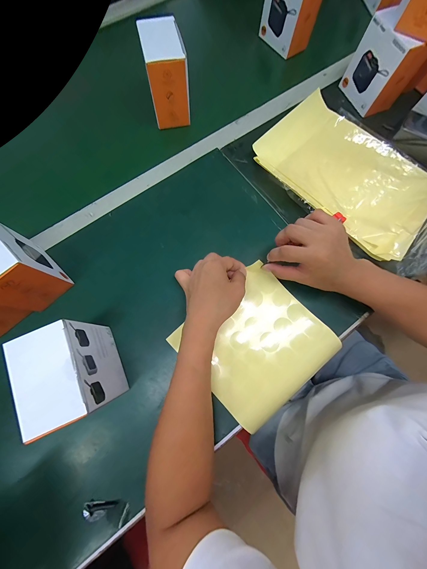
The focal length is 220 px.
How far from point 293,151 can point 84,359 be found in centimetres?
45.4

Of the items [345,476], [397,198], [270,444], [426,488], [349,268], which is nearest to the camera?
[426,488]

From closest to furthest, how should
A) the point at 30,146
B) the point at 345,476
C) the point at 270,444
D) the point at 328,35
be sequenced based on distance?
the point at 345,476 → the point at 270,444 → the point at 30,146 → the point at 328,35

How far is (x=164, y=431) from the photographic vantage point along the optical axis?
0.246 m

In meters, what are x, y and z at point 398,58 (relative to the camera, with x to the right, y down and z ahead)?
(0.298, -0.366, 0.361)

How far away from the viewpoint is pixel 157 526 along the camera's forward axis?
8.55 inches

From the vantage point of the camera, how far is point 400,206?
0.381m

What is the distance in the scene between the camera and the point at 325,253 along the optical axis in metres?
0.279

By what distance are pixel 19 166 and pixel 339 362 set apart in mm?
1063

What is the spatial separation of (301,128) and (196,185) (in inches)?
8.82

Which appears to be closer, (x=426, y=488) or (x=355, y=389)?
(x=426, y=488)

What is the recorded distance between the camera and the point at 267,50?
0.512 metres

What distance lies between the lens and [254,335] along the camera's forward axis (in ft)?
1.119

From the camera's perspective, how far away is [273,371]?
0.329 metres

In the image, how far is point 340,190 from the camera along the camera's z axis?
0.398 meters

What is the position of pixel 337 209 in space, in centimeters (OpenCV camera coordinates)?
(21.3, -13.0, 38.3)

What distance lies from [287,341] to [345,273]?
12.7 centimetres

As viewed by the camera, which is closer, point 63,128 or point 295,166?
point 295,166

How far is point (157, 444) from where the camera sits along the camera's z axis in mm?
244

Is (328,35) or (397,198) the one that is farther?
(328,35)

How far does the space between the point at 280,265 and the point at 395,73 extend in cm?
39.9

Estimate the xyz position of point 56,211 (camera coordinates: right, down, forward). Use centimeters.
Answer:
(-54.4, -25.3, 77.6)

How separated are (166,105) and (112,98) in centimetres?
44.7
